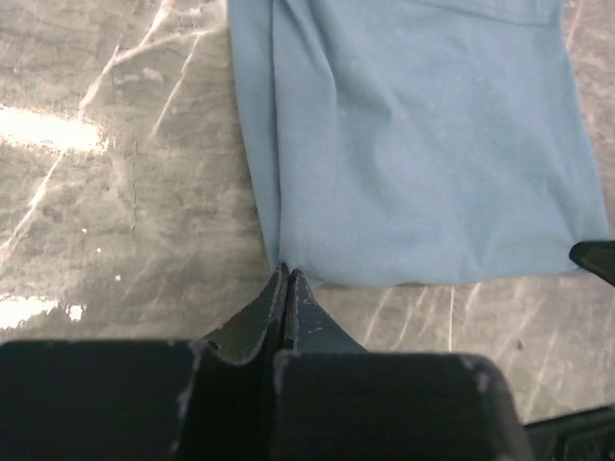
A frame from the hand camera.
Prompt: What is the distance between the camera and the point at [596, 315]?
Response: Approx. 38.7 centimeters.

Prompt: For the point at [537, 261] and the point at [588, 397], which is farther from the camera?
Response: The point at [588, 397].

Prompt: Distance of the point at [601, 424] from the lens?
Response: Approx. 39.1 centimeters.

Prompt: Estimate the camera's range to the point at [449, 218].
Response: Approx. 24.1 centimeters.

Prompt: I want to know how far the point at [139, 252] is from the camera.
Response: Approx. 18.0 centimeters.

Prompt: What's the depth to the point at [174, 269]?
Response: Approx. 18.8 centimeters.

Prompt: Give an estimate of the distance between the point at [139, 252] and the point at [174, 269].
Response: Approx. 1.8 centimeters.

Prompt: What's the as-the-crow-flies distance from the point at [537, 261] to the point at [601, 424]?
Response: Approx. 25.3 centimeters.

